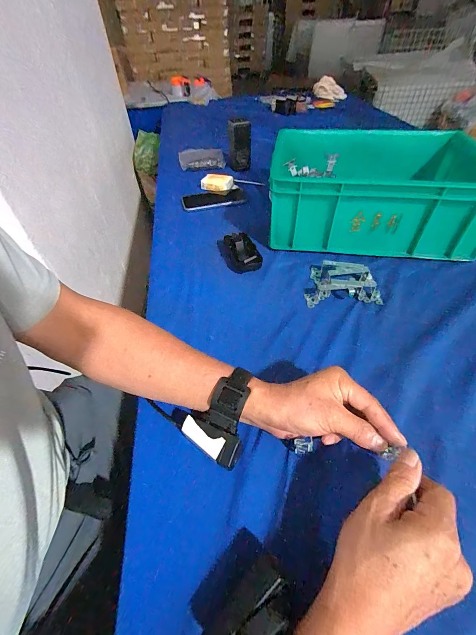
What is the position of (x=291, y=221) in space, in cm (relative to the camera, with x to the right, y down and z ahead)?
(10.2, -18.4, 55.1)

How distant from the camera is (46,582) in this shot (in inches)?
13.20

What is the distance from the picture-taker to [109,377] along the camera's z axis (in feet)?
1.06

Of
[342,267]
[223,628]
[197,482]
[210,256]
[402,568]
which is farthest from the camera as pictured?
[210,256]

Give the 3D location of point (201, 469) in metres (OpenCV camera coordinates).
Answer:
(-0.042, 0.171, 0.324)

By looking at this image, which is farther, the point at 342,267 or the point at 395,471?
the point at 342,267

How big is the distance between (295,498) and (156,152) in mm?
1551

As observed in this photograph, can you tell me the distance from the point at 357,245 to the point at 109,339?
0.48 m

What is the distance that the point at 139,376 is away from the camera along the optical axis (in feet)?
1.05

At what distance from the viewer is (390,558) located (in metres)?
0.20

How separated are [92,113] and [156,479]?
1.21 metres

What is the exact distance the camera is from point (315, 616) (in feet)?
0.66

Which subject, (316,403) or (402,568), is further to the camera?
(316,403)

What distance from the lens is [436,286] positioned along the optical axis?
534 mm

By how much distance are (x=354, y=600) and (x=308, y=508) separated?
0.10 metres

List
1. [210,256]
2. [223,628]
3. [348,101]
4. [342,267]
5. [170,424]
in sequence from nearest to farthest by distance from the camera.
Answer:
[223,628]
[170,424]
[342,267]
[210,256]
[348,101]

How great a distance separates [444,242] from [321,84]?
1421 millimetres

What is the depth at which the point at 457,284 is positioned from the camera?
535 mm

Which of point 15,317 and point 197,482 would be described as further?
point 197,482

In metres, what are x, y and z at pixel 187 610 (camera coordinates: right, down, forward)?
(-0.043, 0.248, 0.245)

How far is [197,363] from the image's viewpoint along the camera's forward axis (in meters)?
0.32

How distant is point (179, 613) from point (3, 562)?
0.476 ft

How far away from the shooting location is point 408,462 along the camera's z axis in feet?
0.83
